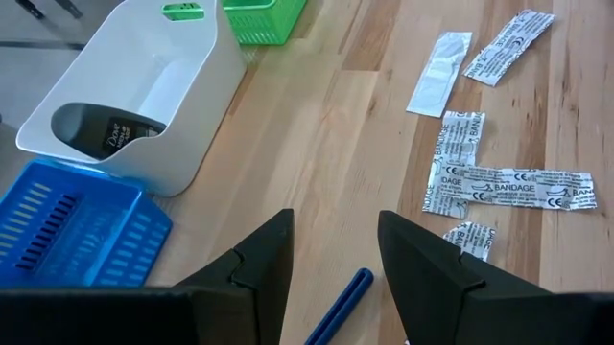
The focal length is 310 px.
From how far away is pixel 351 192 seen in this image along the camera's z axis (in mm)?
244

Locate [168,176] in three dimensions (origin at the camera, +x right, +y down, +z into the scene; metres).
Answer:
(-0.123, 0.001, 0.271)

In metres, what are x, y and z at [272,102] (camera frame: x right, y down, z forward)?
(-0.037, -0.074, 0.315)

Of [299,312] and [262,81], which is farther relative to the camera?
[262,81]

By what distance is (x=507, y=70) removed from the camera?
9.97 inches

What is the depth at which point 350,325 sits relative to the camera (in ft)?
0.657

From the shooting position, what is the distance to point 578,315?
3.6 centimetres

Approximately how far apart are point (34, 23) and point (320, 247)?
13.236 ft

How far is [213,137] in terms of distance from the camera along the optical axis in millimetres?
316

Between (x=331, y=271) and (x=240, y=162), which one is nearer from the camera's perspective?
(x=331, y=271)

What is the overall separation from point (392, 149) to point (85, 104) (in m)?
0.242

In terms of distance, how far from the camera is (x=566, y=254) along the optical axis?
18.4 centimetres

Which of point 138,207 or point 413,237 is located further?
point 138,207

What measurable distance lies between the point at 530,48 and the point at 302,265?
258 millimetres

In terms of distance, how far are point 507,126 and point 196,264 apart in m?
0.267

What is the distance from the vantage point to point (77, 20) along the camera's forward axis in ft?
8.860

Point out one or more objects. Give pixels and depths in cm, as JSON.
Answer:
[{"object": "thin blue razor", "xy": [341, 306], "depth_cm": 20.2}]

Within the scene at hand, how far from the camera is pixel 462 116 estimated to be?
243mm
